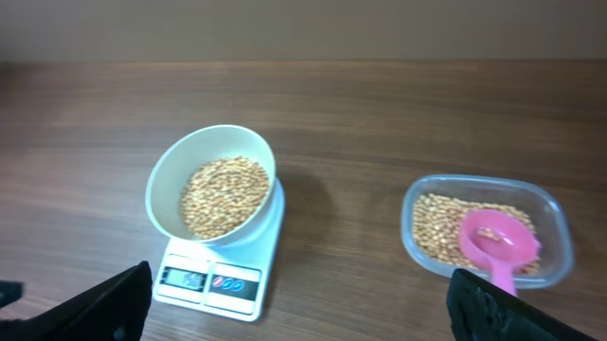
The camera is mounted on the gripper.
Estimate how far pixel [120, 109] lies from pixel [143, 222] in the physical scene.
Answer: The distance separating pixel [143, 222] and pixel [120, 109] is roughly 11.5 inches.
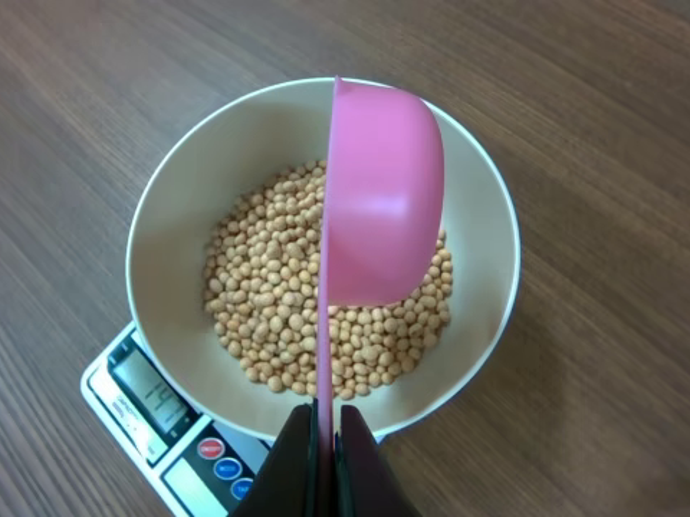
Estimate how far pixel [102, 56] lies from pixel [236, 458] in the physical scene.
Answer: The distance separating pixel [236, 458] and pixel [102, 56] is roughly 13.3 inches.
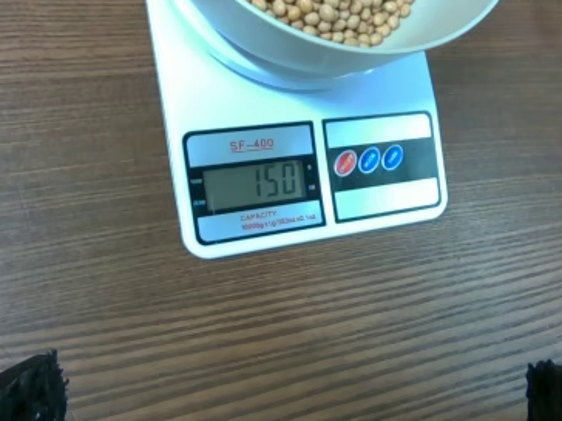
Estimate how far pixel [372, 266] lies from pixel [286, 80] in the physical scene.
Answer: The distance separating pixel [286, 80] and pixel [372, 266] is roughly 4.5 inches.
